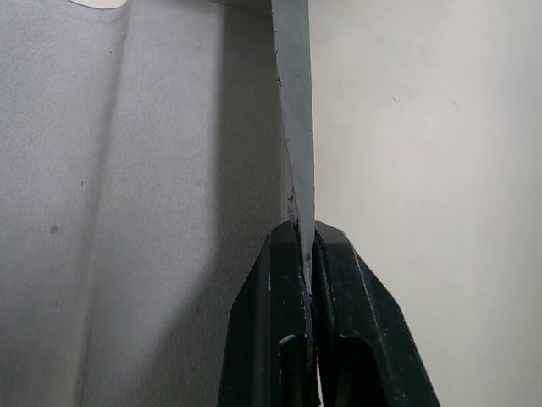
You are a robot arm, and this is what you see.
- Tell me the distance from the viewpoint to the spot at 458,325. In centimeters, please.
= 11.0
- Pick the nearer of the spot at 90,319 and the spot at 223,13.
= spot at 90,319
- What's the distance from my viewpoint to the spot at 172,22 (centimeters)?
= 13.1
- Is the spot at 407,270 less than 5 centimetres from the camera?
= no
